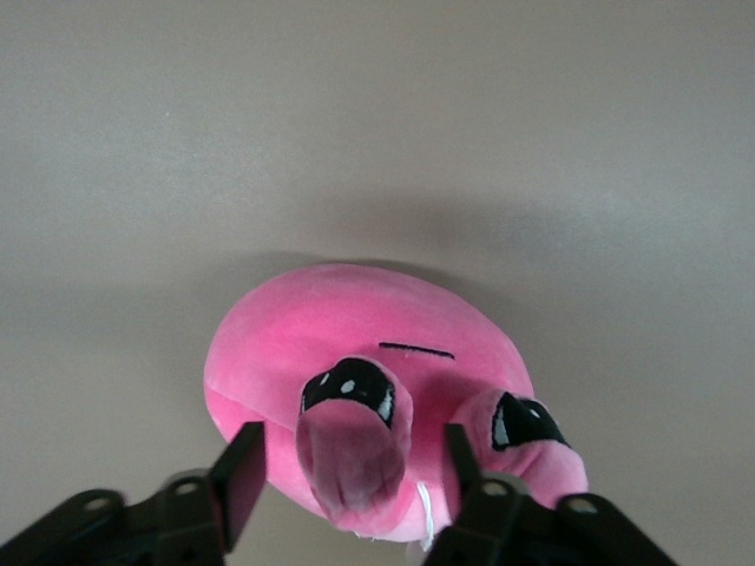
What forward distance along the gripper's axis separates the fingertips from the pink toy?
=> 1.3 centimetres
How far should the fingers shift up or down, in the wrist frame, to be in line with the pink toy?
=> 3.4 centimetres up
